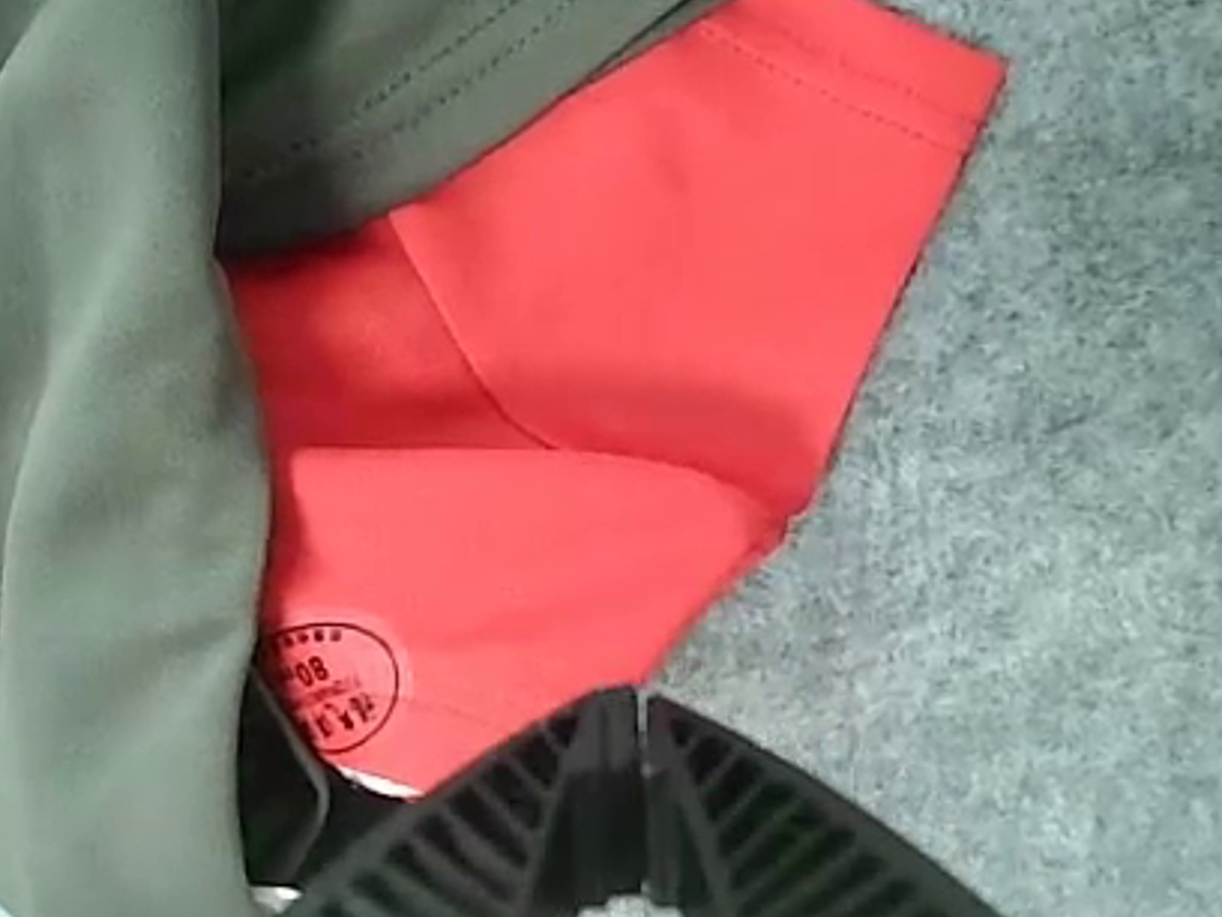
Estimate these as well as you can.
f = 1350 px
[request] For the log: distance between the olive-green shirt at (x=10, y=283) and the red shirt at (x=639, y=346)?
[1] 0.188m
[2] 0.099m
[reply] [2] 0.099m
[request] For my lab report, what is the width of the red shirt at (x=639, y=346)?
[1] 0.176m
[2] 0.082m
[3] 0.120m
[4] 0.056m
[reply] [2] 0.082m
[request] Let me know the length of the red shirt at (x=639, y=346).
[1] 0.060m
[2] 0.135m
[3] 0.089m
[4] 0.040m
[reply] [2] 0.135m
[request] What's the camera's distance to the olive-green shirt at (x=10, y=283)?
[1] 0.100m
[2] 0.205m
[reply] [2] 0.205m
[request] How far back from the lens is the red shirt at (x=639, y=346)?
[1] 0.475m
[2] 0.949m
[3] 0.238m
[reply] [3] 0.238m
